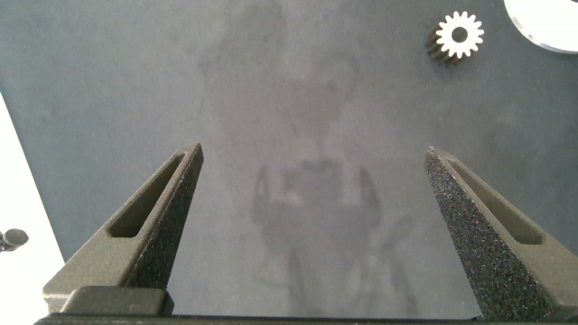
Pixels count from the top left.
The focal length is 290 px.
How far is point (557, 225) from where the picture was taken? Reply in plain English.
Seen from the camera, point (557, 225) lies at a depth of 293 mm.
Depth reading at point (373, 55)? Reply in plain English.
The photo places point (373, 55) at a depth of 299 mm.
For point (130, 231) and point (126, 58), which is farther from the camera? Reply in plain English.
Of point (130, 231) and point (126, 58), the one sitting further away is point (126, 58).
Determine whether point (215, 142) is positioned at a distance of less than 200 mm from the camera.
No.
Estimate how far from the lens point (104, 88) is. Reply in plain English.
The estimated depth of point (104, 88) from the camera is 317 mm.
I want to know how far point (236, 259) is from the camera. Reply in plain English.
The range from the camera to point (236, 259) is 315 mm.
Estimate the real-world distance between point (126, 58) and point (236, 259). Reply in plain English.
The direct distance between point (126, 58) and point (236, 259) works out to 248 mm.
